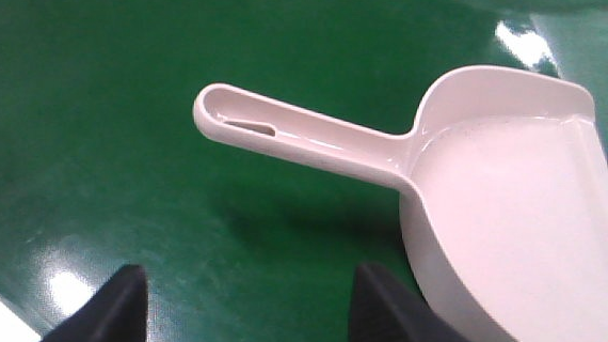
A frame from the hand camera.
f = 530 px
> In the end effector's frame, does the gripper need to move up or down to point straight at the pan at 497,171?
Down
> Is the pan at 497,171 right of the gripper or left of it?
Right
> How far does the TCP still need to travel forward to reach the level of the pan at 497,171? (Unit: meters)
0.24 m
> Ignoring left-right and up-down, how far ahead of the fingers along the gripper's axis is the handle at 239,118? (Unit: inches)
6 in
